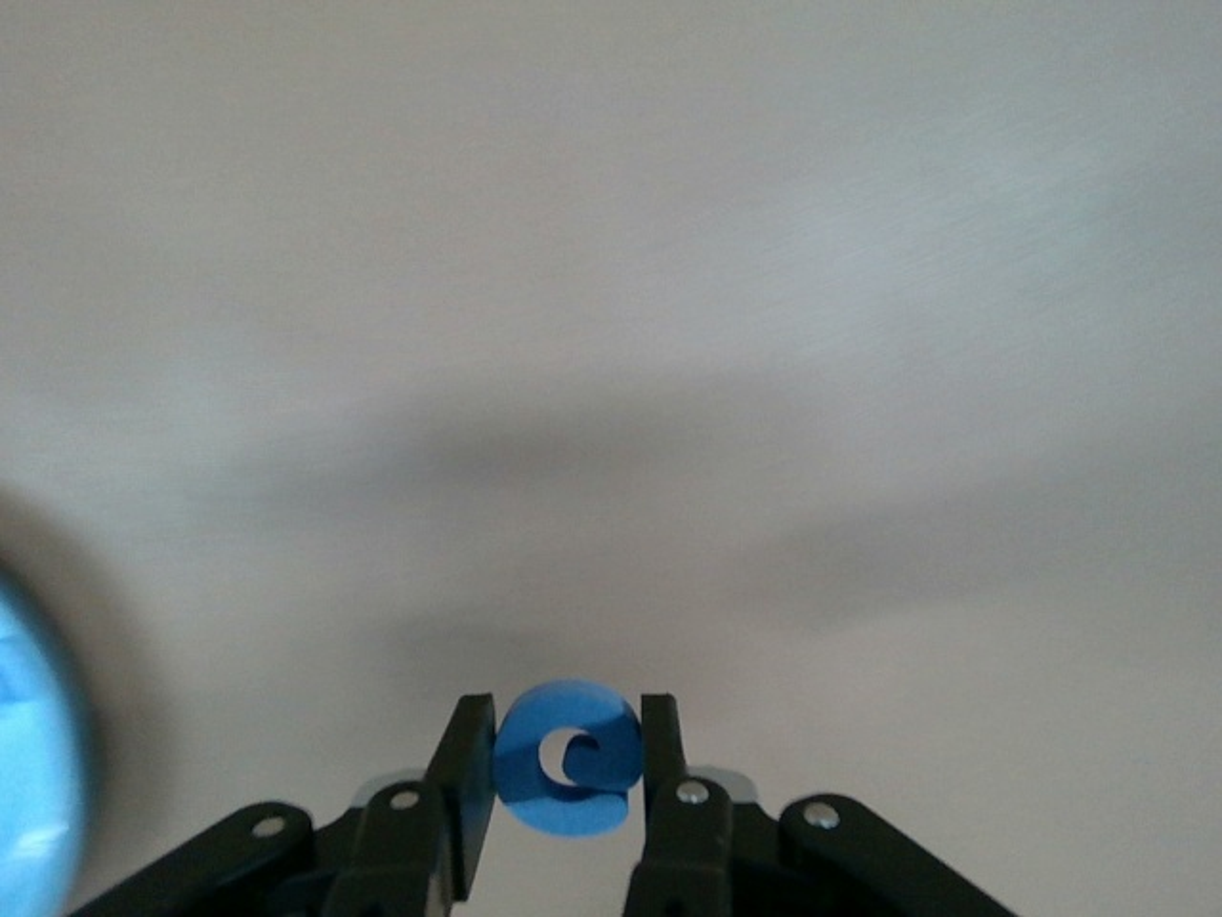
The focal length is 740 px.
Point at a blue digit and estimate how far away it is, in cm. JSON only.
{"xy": [600, 755], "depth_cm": 14.7}
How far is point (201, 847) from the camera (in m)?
0.103
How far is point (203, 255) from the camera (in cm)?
23.7
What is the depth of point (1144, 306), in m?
0.217
